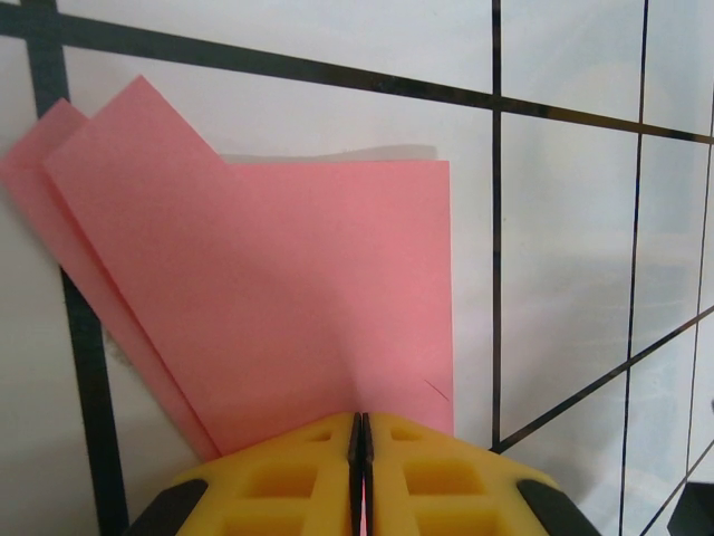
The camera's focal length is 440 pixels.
please estimate depth for point (308, 305)
A) 12.4cm
B) 27.0cm
C) 18.3cm
D) 8.4cm
-> D
From where this photo was taken, how far away is point (104, 369)?
A) 2.7cm
B) 6.4cm
C) 4.1cm
D) 10.0cm
-> B
How far into the scene is point (57, 442), counting from the camera?
A) 3.6cm
B) 6.2cm
-> B
